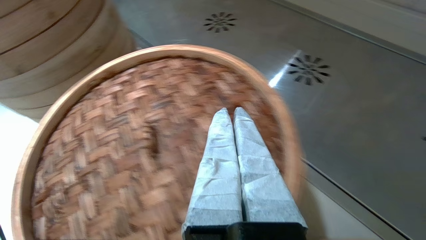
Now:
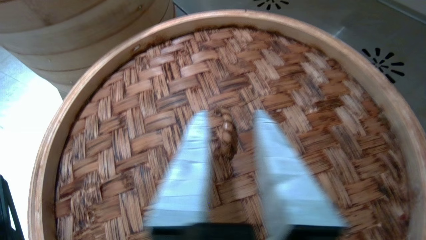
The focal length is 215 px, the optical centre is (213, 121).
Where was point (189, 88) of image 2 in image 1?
[129, 109]
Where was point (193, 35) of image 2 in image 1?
[136, 67]
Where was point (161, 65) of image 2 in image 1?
[111, 94]
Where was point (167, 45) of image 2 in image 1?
[116, 78]
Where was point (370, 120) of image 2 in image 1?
[260, 117]
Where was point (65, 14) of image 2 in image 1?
[33, 63]
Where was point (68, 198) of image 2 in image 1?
[41, 204]
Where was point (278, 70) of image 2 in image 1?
[197, 88]
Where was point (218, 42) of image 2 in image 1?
[154, 71]
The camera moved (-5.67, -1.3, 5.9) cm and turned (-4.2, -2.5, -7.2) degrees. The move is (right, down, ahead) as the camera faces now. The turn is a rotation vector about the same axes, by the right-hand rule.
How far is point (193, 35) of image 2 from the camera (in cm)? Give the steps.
In image 1: (136, 67)
Lens distortion: small
Without the rotation = (136, 67) rotated by (4.2, 2.5, 7.2) degrees = (153, 42)
Disparity in x = 153 - 193 = -40 px
Pixels from centre = 153 - 213 = -60 px
Depth = (focal length · move right - pixels from centre · move ahead) / disparity = (215 · (-5.67) - (-60) · 5.9) / (-40) = (-1219.05 - (-354)) / (-40) = -865.05 / (-40) = 21.6 cm
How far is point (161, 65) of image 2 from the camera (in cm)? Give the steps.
In image 1: (111, 94)
Lens distortion: small
Without the rotation = (111, 94) rotated by (4.2, 2.5, 7.2) degrees = (126, 67)
Disparity in x = 126 - 161 = -35 px
Pixels from centre = 126 - 213 = -87 px
Depth = (focal length · move right - pixels from centre · move ahead) / disparity = (215 · (-5.67) - (-87) · 5.9) / (-35) = (-1219.05 - (-513.3)) / (-35) = -705.75 / (-35) = 20.2 cm
